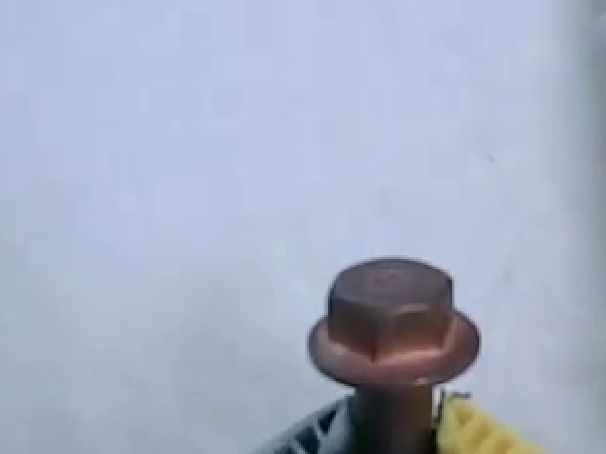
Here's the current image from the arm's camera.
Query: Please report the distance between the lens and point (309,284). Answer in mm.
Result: around 203 millimeters
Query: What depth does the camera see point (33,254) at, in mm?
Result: around 224 millimeters
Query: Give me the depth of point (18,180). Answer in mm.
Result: around 235 millimeters
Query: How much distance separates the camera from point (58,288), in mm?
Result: around 218 millimeters
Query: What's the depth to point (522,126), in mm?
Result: around 208 millimeters
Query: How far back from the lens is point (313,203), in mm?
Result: around 213 millimeters
